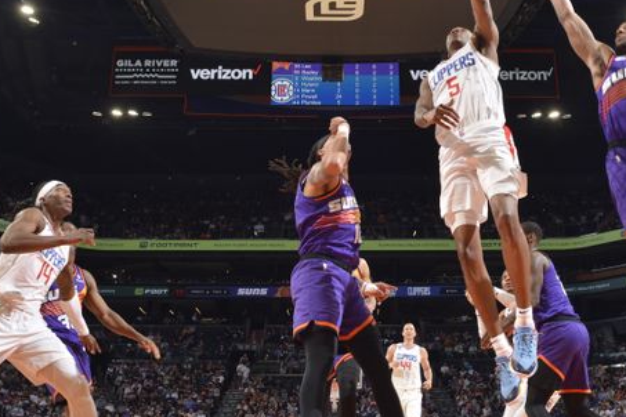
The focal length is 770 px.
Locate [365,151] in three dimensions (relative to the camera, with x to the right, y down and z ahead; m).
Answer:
(2.19, -2.39, 31.93)

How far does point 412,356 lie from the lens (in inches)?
457

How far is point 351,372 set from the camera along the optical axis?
7.85 meters

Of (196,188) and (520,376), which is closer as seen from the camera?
(520,376)

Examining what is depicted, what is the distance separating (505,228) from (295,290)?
1326mm

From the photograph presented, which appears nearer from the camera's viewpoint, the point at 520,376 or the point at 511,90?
the point at 520,376

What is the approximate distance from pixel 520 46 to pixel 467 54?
16.8 m

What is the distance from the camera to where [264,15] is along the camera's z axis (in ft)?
38.6

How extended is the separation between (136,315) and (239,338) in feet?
20.0

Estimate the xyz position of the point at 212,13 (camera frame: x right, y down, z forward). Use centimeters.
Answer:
(-153, -298, 1173)

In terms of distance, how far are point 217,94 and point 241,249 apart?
12.0 metres

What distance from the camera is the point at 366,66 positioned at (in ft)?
66.5

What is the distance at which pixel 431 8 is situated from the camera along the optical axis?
1160 centimetres

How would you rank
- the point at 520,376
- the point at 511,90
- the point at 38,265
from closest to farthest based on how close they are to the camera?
1. the point at 520,376
2. the point at 38,265
3. the point at 511,90

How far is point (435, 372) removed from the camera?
29574 mm

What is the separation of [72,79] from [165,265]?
1129cm

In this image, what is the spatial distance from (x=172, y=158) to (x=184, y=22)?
855 inches

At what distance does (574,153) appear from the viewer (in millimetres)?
31765

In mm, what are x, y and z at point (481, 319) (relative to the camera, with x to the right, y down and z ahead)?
(1090, 716, 4975)

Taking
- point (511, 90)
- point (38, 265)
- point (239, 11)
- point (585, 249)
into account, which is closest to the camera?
point (38, 265)

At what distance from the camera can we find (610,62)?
4.91 meters

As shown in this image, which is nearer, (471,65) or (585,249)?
(471,65)

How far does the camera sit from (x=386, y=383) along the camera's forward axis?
468 cm
